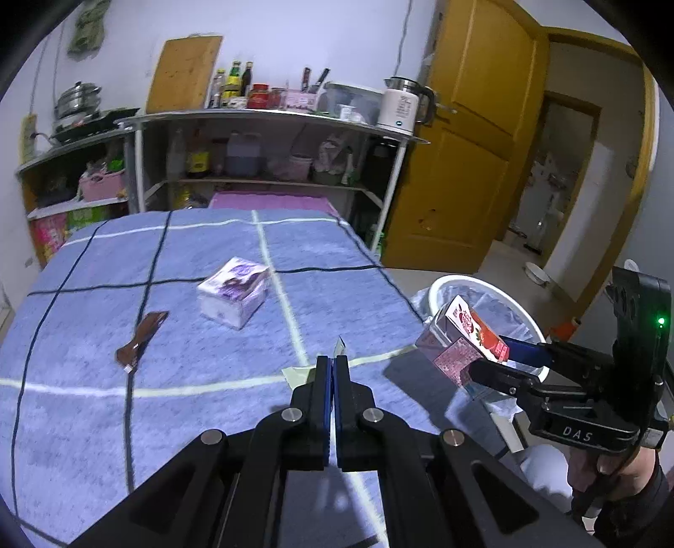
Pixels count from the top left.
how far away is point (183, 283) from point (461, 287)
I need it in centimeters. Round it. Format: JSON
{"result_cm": 45}

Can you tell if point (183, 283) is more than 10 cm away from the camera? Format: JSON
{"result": true}

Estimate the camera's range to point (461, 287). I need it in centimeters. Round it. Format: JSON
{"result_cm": 44}

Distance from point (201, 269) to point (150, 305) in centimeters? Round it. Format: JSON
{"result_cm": 9}

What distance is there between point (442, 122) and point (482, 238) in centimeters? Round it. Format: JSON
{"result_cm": 83}

